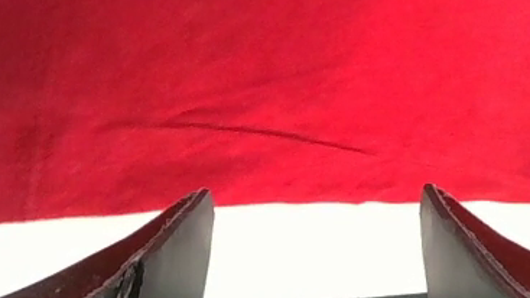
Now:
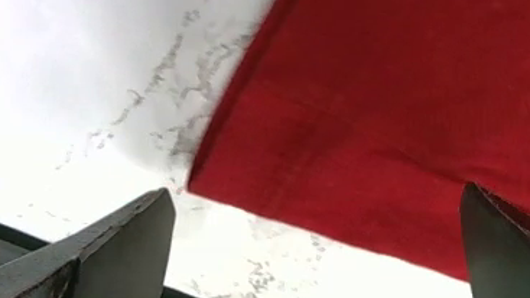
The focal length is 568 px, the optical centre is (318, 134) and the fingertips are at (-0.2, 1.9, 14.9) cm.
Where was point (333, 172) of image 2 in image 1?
[71, 158]
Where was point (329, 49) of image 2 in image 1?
[18, 54]
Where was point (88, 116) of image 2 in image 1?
out of view
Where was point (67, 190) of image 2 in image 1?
out of view
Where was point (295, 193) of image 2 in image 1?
[45, 189]
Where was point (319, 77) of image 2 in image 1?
[20, 81]
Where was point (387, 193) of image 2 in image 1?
[128, 158]
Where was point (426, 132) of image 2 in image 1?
[134, 95]
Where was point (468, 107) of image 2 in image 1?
[158, 63]
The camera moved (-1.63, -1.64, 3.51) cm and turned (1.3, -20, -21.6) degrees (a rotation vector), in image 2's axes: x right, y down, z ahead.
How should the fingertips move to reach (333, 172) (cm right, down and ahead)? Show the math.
Same point in image 1: (71, 158)
Lens distortion: small
Corrected for the turn = (71, 158) rotated by (-1.3, 20, 21.6) degrees = (284, 118)
Disparity in y = 118 − 172 = -54 px
Pixels from centre = 118 − 134 = -16 px
Depth = (focal length × move down − pixels from centre × move ahead) / disparity = (568 × (-1.64) − (-16) × 3.51) / (-54) = (-931.52 − (-56.16)) / (-54) = -875.36 / (-54) = 16.2 cm
Right of the camera = (x − centre x) × depth / focal length = (333 − 318) × 16.2 / 568 = 0.4 cm
Down from the camera = (y − centre y) × depth / focal length = (172 − 134) × 16.2 / 568 = 1.1 cm
From the fingertips = (right, down, depth) − fingertips = (0.4, 1.1, 16.2) − (-0.2, 1.9, 14.9) = (0.6, -0.8, 1.3) cm
Between the fingers? maybe
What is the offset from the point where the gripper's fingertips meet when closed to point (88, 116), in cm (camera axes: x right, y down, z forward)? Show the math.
Same point in image 1: out of view, so can't triangulate
Estimated depth ≈ 15.1 cm
Right of the camera = (x − centre x) × depth / focal length = (88 − 318) × 15.1 / 568 = -6.1 cm
Down from the camera = (y − centre y) × depth / focal length = (116 − 134) × 15.1 / 568 = -0.5 cm
From the fingertips = (right, down, depth) − fingertips = (-6.1, -0.5, 15.1) − (-0.2, 1.9, 14.9) = (-5.9, -2.4, 0.2) cm
Between the fingers? no
